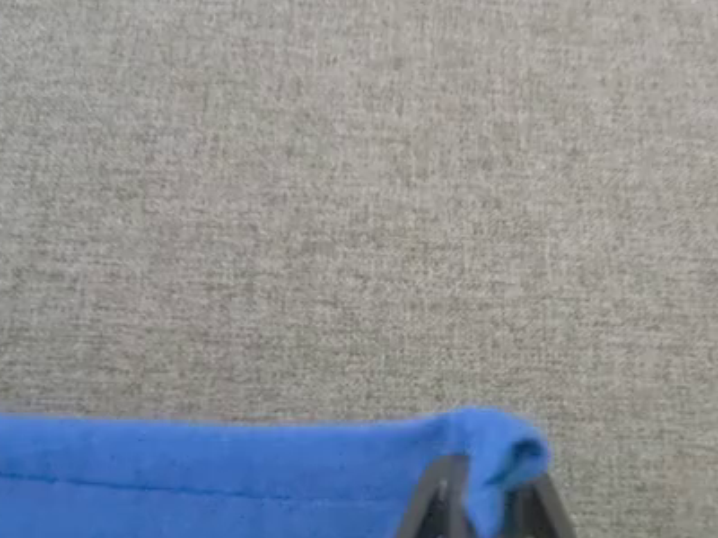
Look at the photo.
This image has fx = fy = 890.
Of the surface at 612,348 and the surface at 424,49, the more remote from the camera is the surface at 424,49.
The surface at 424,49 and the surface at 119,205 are 7.4 centimetres apart.
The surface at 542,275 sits 17.2 centimetres from the camera.
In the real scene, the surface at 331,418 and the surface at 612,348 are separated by 5.5 centimetres, point to point.
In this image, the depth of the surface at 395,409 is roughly 15.8 centimetres.
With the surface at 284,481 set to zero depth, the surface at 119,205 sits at 3.8 centimetres.
